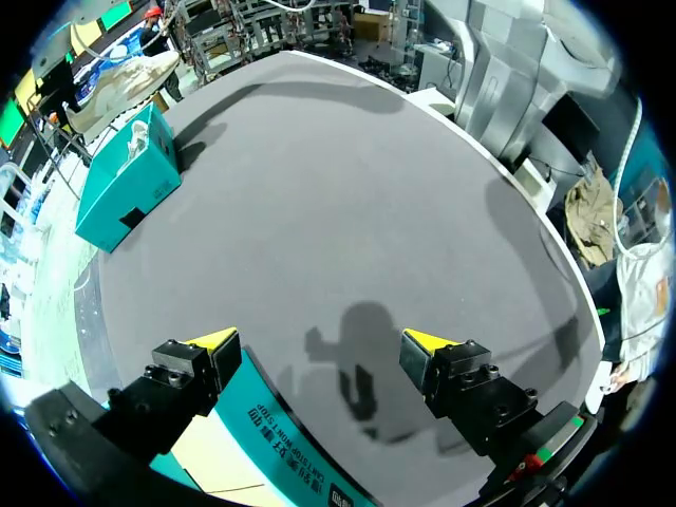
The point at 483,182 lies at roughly 37 centimetres from the camera.
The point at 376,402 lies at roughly 25 centimetres from the camera.
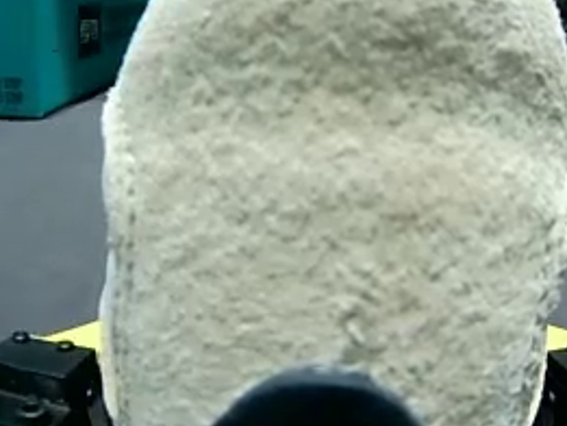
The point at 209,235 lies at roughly 5 centimetres from the camera.
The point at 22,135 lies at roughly 33 centimetres from the camera.
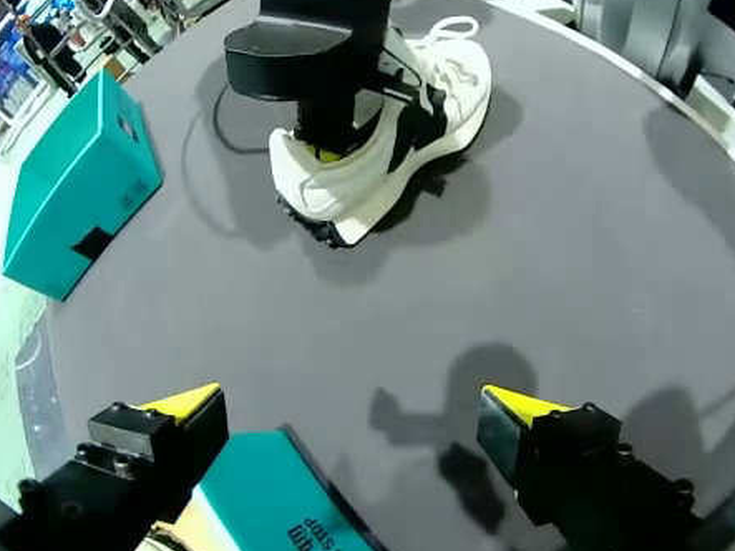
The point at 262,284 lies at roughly 35 centimetres from the camera.
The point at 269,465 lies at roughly 23 centimetres from the camera.
